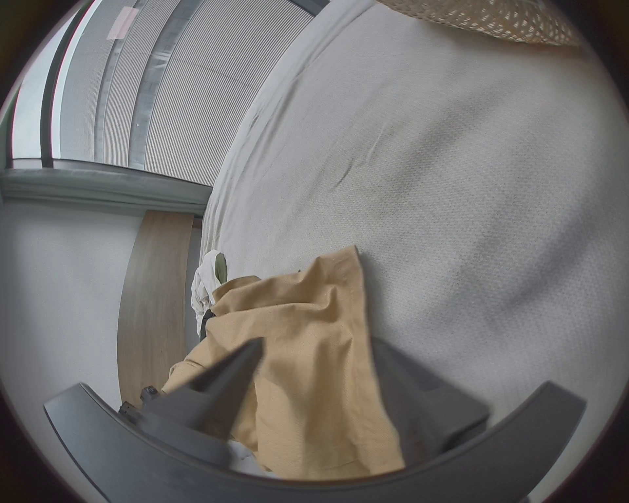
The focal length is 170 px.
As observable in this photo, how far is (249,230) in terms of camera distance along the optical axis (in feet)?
0.998

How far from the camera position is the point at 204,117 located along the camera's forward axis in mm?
728

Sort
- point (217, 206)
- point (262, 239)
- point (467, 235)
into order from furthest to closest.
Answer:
point (217, 206) → point (262, 239) → point (467, 235)

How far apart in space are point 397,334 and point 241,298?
12.2 cm

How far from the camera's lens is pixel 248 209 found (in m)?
0.325

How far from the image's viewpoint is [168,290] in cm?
78.3

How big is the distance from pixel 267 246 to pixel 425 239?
8.03 inches

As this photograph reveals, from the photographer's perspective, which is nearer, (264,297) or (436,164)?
(436,164)

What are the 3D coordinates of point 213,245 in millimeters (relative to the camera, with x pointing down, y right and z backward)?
(-25, -381, -586)

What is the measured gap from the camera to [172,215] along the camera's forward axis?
1035 mm

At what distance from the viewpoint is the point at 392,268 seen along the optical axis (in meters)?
0.099

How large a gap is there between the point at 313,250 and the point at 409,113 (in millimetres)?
140

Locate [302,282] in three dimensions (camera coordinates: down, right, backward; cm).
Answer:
(2.3, -0.8, -12.7)

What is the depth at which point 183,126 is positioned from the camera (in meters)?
0.715

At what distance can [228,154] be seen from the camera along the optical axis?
2.653ft

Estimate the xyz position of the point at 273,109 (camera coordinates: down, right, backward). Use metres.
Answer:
(-0.323, -0.092, -0.311)

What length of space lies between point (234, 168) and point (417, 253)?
1.899 ft

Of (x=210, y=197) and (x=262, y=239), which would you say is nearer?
(x=262, y=239)

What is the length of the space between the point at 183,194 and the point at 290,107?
1.158m

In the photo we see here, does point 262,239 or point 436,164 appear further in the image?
point 262,239

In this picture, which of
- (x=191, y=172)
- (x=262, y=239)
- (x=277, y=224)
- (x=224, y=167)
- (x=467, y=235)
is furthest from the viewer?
(x=191, y=172)

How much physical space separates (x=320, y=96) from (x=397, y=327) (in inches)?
10.92

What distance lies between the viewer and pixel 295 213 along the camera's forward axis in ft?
0.626
